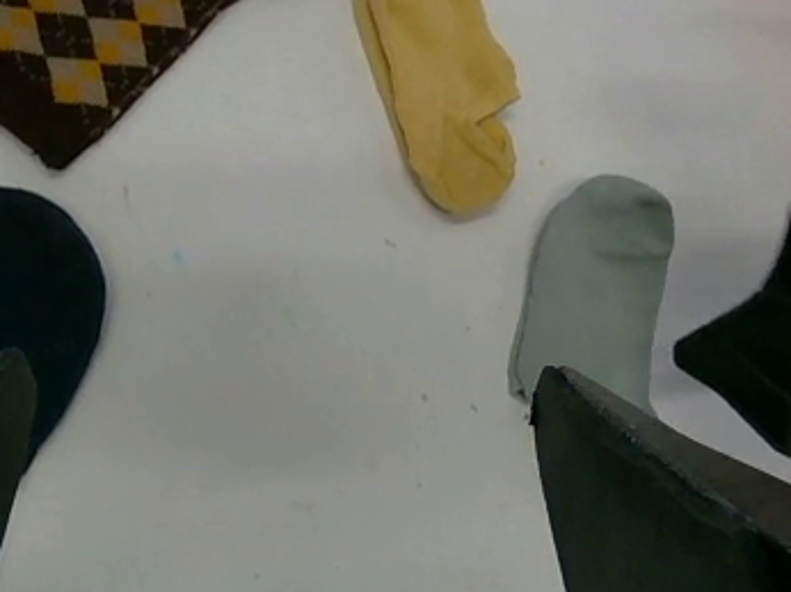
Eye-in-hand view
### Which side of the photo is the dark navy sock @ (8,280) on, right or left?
left

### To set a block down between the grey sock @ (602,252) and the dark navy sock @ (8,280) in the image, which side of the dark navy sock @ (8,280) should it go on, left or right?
right

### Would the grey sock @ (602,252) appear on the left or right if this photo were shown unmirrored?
right

